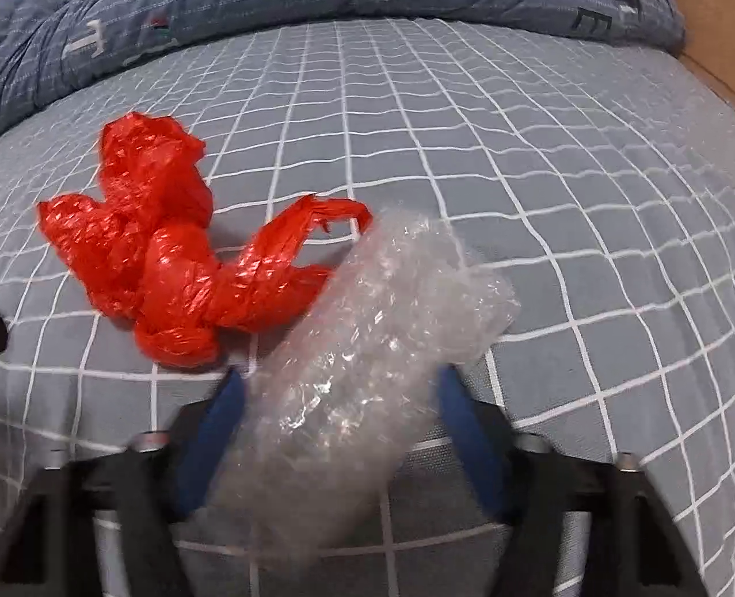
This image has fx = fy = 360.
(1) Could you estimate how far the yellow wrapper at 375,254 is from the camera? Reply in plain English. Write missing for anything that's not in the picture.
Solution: missing
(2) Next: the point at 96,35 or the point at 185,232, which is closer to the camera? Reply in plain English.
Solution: The point at 185,232 is closest.
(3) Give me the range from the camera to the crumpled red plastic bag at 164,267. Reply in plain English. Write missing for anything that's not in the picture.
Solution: 125 millimetres, roughly.
